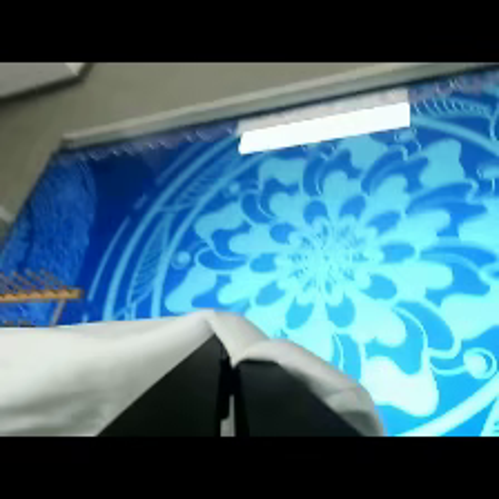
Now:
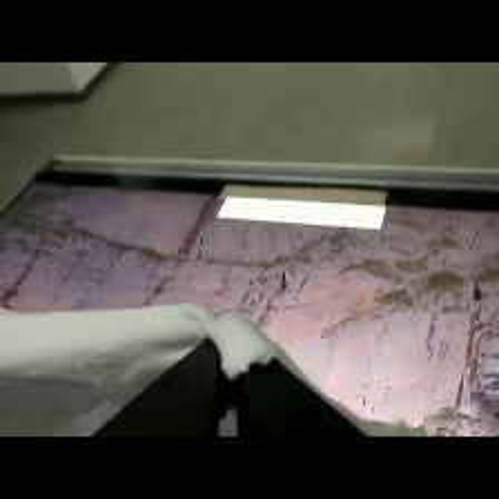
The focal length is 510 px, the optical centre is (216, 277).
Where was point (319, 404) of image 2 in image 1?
on the gripper
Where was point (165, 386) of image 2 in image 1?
on the gripper
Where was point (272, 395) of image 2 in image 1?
on the gripper
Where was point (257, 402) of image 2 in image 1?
on the gripper
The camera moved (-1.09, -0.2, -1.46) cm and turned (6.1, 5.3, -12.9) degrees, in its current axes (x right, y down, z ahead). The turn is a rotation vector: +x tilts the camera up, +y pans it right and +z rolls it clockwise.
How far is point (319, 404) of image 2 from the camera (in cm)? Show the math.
Match in image 1: it moves with the camera, so can't triangulate
Depth by eye ≈ 11.1 cm
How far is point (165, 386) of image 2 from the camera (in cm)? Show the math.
Match in image 1: it moves with the camera, so can't triangulate
Depth by eye ≈ 12.3 cm
